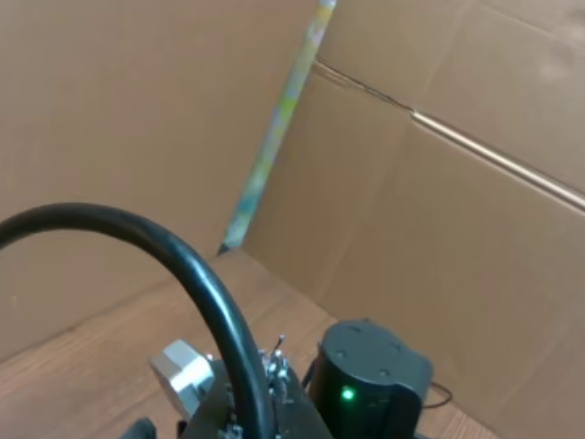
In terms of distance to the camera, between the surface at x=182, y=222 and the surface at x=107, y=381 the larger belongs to the surface at x=182, y=222.
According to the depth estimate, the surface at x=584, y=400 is 35 inches from the camera.
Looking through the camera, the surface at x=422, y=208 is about 37 inches away.
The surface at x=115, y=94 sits 25 inches from the camera.
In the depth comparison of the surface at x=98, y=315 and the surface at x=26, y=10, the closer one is the surface at x=26, y=10.
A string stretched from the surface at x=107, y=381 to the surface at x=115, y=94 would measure 16 inches.
